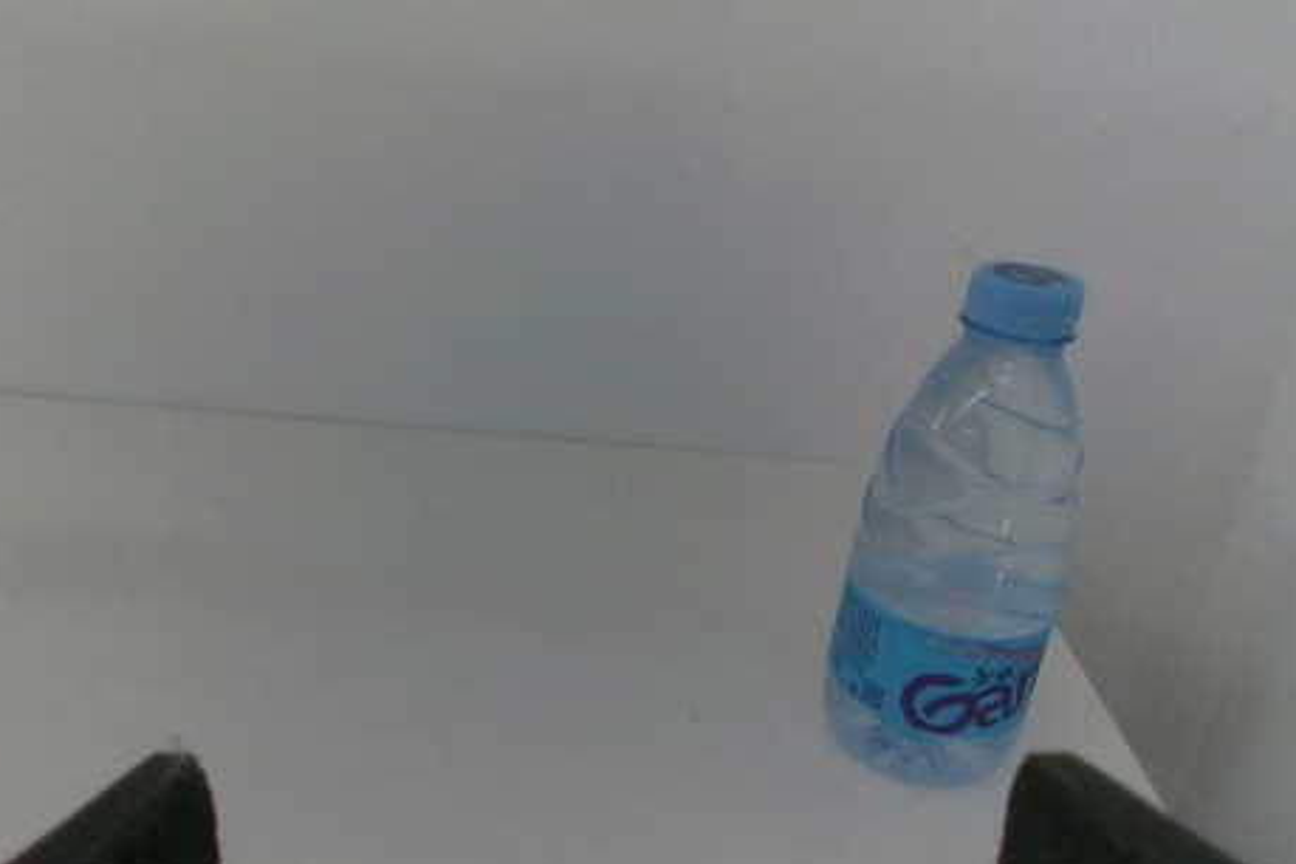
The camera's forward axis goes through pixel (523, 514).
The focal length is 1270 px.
Question: In mm, what is the displacement from the camera's optical center to the bottle? Use the axes x right, y down, z forward.
Answer: [127, 11, 372]

